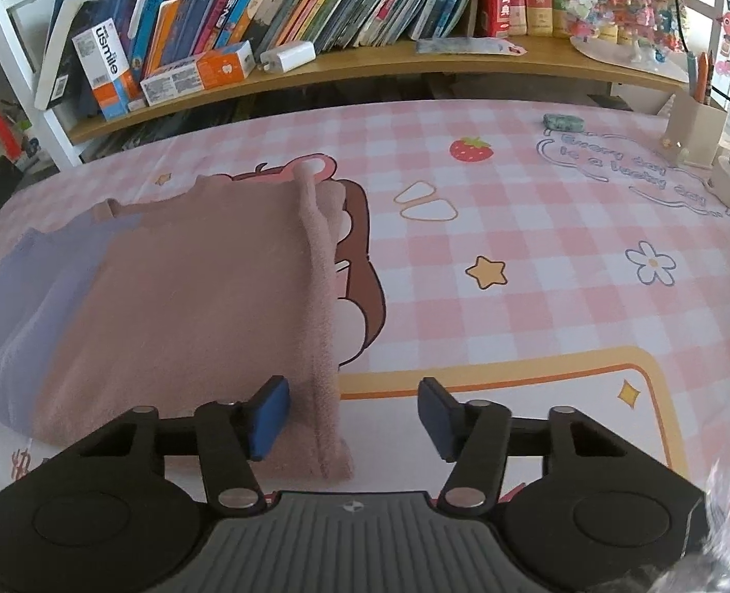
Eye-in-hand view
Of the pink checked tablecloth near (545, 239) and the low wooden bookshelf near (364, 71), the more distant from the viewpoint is the low wooden bookshelf.
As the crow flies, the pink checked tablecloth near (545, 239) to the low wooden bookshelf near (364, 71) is 28.7 cm.
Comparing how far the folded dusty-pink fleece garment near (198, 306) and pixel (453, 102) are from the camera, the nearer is the folded dusty-pink fleece garment near (198, 306).
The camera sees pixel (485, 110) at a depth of 35.3 cm.
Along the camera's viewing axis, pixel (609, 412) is 16.3 cm out.
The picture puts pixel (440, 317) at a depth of 21.2 cm.
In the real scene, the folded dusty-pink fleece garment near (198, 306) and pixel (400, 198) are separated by 16.2 cm, point to point.
